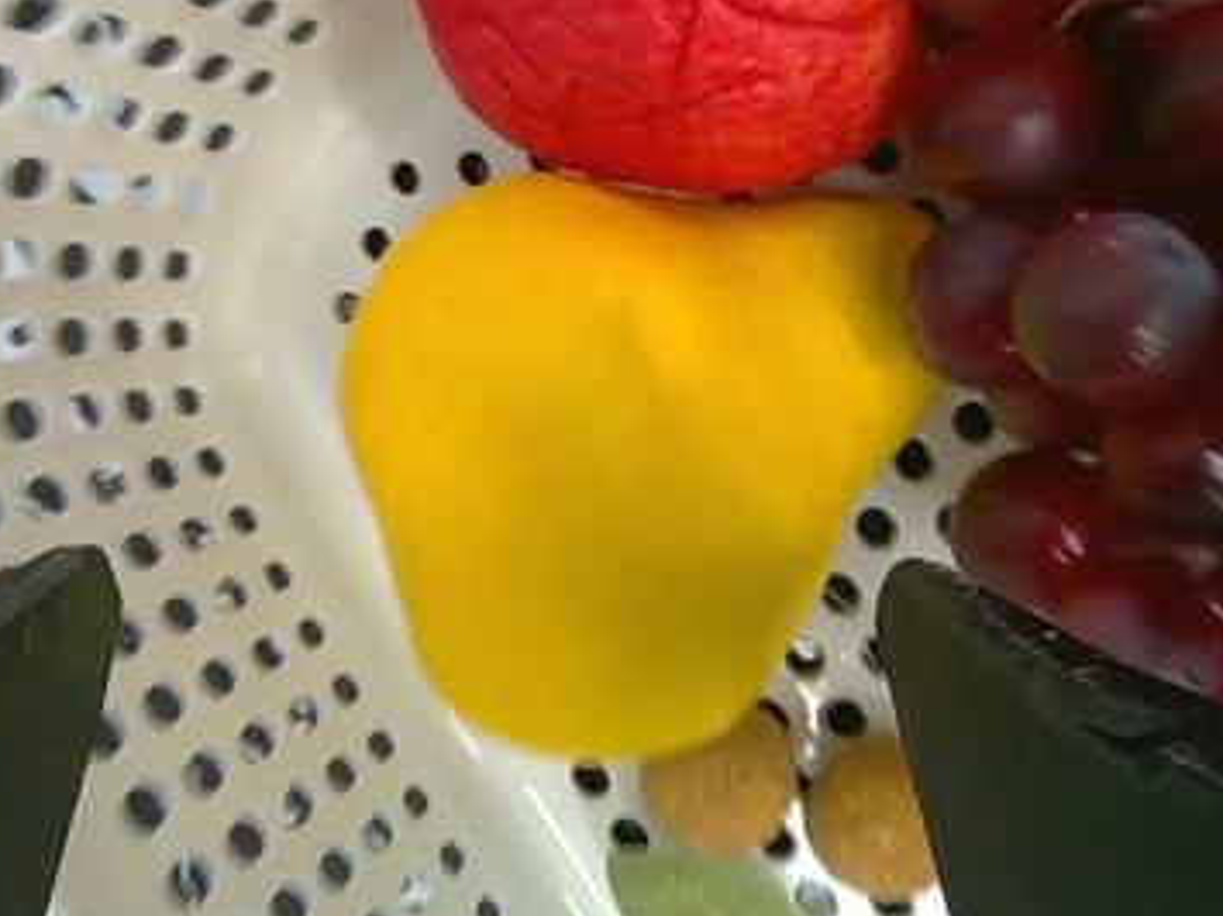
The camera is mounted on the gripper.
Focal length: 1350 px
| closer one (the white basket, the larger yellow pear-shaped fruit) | The larger yellow pear-shaped fruit |
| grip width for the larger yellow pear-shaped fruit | 65 mm |
